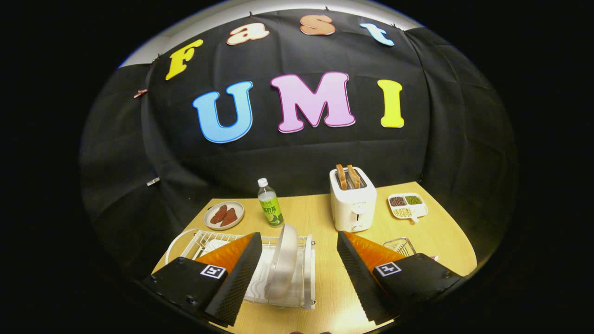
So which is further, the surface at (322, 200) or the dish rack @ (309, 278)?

surface at (322, 200)

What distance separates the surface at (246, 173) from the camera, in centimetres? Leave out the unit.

71.5

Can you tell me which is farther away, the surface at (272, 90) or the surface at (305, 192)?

surface at (305, 192)

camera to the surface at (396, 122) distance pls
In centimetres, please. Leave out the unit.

63.3

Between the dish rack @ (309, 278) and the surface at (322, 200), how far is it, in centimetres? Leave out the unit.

40.7

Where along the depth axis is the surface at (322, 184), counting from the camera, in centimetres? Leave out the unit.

76.4

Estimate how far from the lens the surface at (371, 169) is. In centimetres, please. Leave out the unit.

74.4

